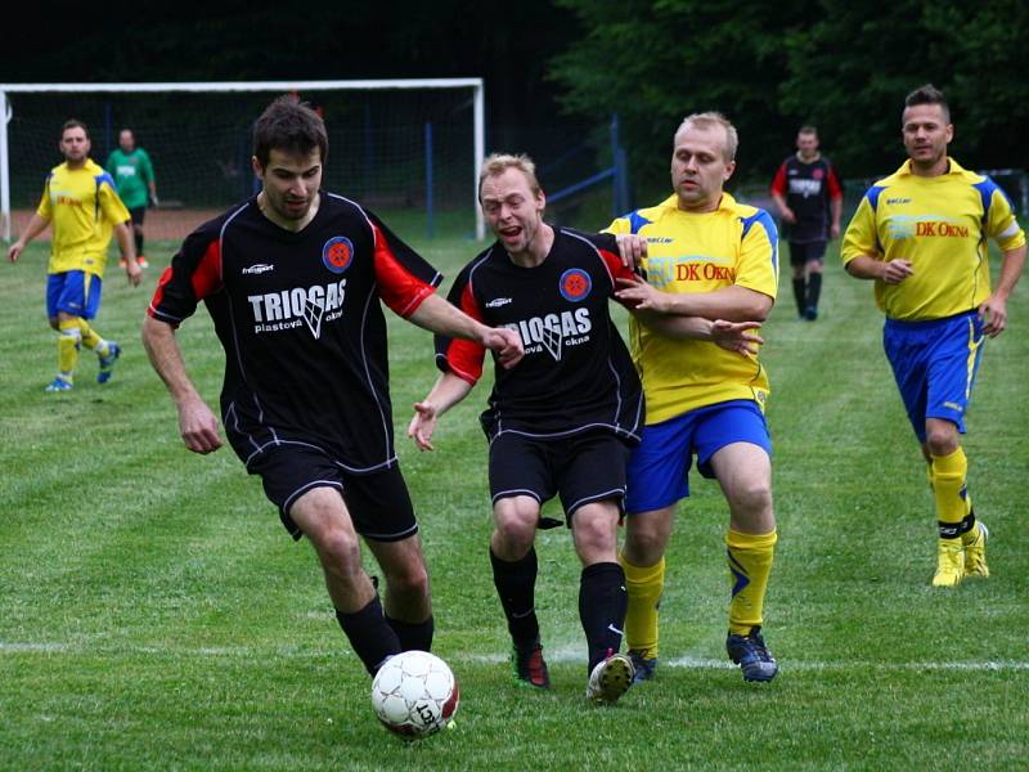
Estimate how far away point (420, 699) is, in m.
10.547
